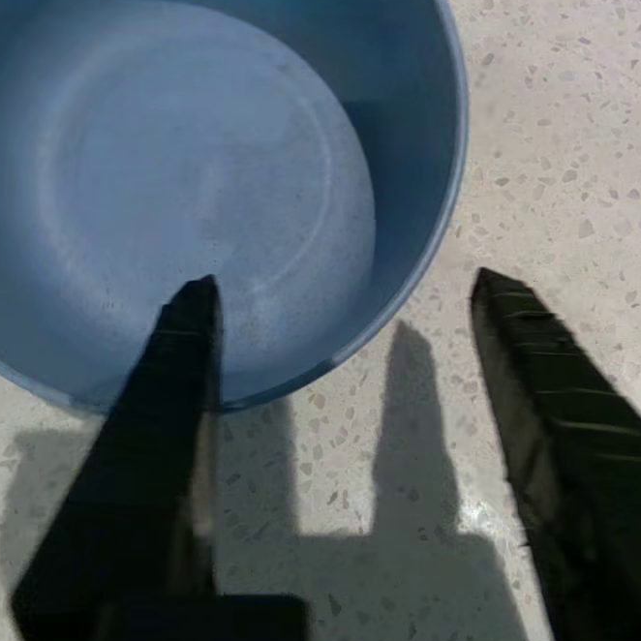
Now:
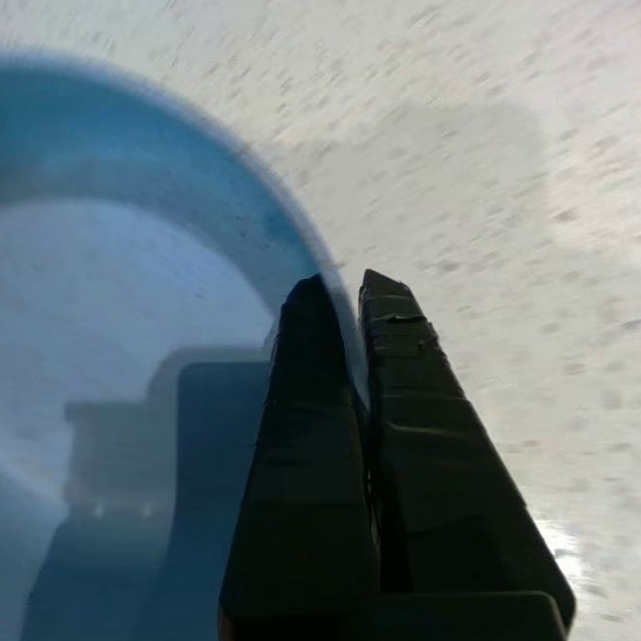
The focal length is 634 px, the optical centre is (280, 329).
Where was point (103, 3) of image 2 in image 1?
out of view
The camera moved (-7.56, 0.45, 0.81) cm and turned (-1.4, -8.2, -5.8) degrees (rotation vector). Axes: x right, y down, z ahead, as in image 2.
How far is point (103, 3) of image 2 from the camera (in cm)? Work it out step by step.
Match in image 1: out of view, so can't triangulate
Depth by eye ≈ 22.5 cm
